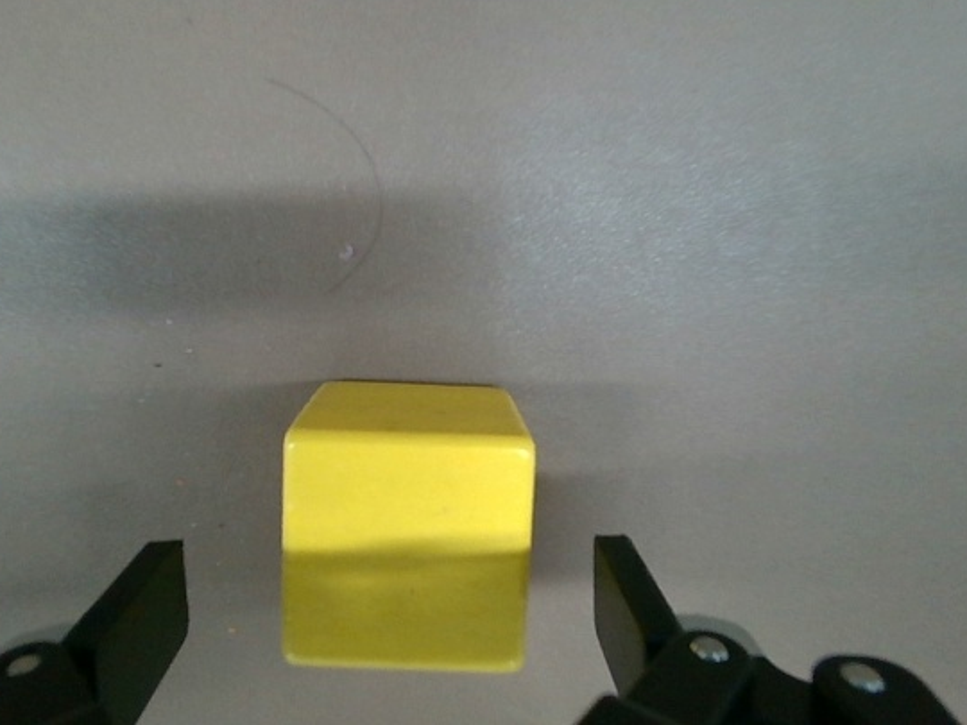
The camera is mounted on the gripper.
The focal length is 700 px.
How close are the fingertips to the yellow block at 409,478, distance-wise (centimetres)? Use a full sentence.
The straight-line distance between the gripper tips and the yellow block at 409,478 is 3.8 cm.
